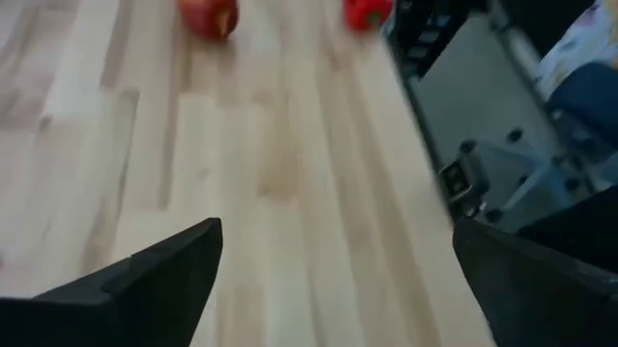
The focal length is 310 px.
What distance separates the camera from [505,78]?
7.107 feet

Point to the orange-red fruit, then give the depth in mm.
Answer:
[207,15], 392 mm

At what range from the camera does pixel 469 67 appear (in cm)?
211.5

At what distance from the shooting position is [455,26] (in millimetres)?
682

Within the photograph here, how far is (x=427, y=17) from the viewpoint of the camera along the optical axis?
65.8 cm

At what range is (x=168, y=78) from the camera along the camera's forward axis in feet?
1.27

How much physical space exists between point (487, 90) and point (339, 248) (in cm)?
213.6

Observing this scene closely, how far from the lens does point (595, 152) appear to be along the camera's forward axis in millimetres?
1158

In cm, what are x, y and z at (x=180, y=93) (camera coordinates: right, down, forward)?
(-16.1, -10.1, 38.0)

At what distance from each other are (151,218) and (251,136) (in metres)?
0.14

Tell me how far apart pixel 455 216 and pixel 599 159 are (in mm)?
1185

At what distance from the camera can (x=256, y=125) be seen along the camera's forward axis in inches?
15.10

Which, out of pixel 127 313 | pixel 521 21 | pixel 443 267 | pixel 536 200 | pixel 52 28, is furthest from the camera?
pixel 521 21

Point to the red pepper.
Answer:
(365, 12)

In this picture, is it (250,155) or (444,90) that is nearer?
(250,155)

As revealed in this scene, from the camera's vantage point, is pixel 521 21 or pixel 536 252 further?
pixel 521 21

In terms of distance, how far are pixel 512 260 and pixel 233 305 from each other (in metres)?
0.25

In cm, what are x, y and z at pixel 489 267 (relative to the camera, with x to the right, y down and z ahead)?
(5.0, 2.6, 8.8)

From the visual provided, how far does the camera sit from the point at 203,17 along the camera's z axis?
39.3 centimetres
